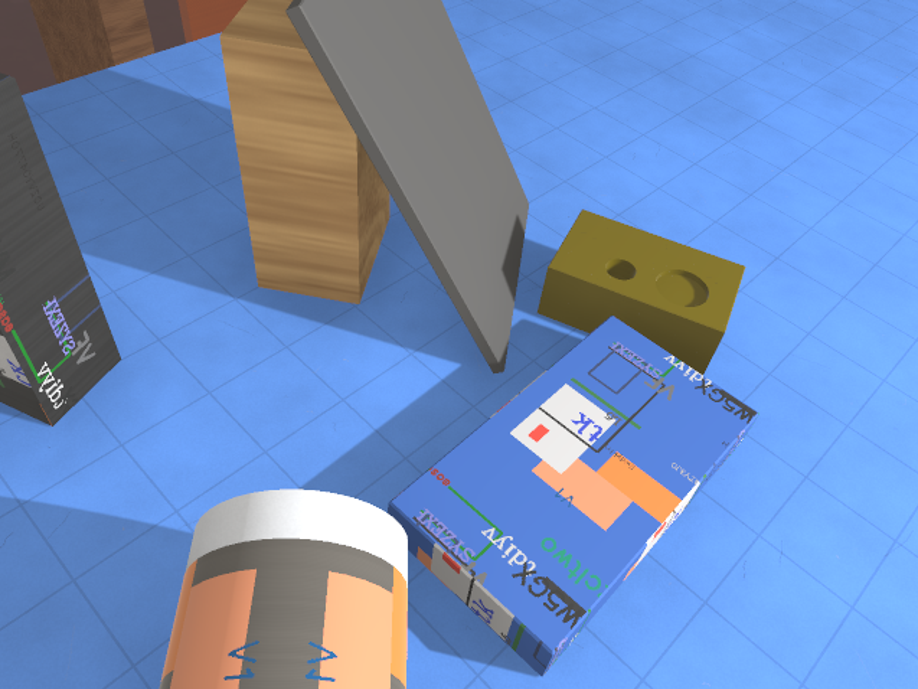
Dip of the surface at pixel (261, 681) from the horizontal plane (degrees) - 5°
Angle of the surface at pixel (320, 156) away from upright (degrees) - 0°
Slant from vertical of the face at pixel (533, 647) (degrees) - 1°
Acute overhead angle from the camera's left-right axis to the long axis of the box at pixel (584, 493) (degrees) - 47°
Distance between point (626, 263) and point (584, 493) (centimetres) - 12 centimetres
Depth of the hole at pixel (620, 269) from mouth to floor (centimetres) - 1 centimetre
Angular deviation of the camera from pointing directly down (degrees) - 42°
